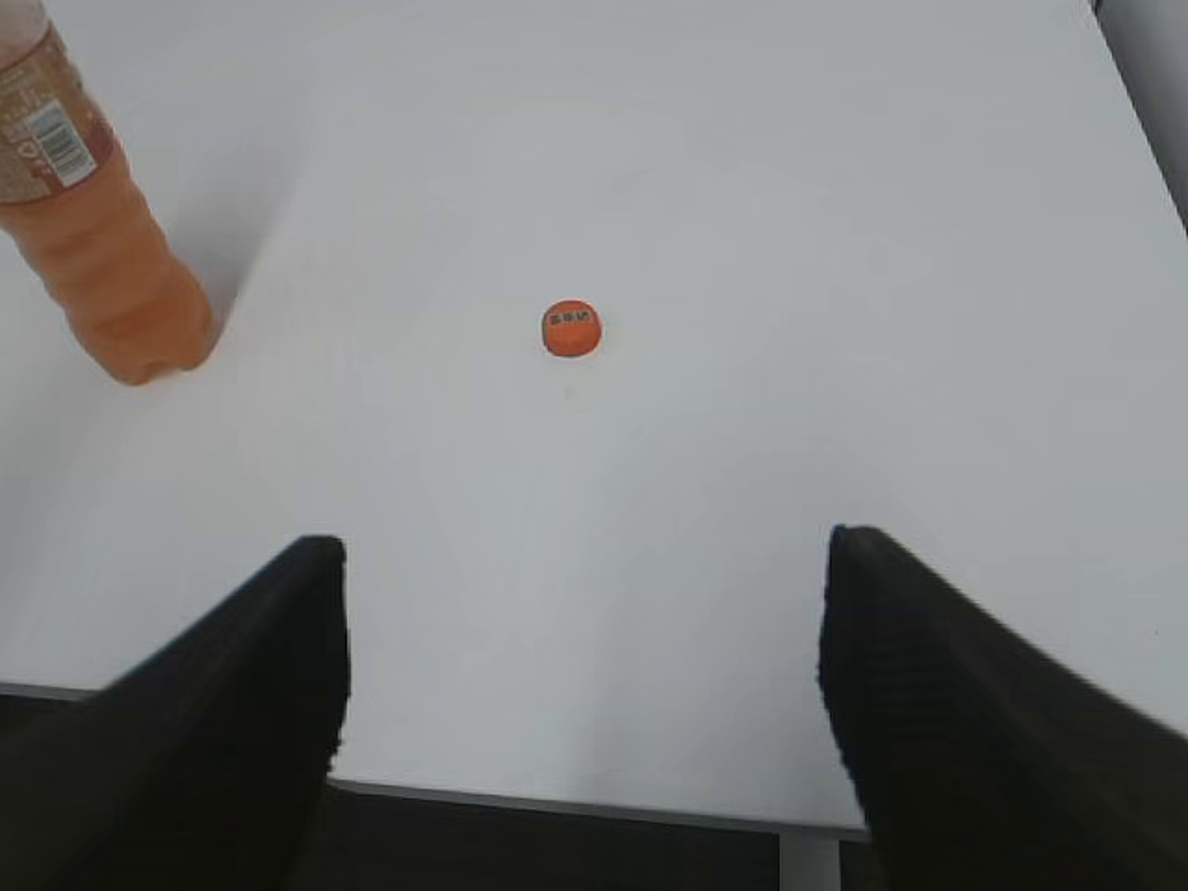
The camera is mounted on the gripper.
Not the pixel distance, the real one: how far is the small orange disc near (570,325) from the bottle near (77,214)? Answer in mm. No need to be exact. 219 mm
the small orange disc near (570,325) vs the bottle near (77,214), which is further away the small orange disc
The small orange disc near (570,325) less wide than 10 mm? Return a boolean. false
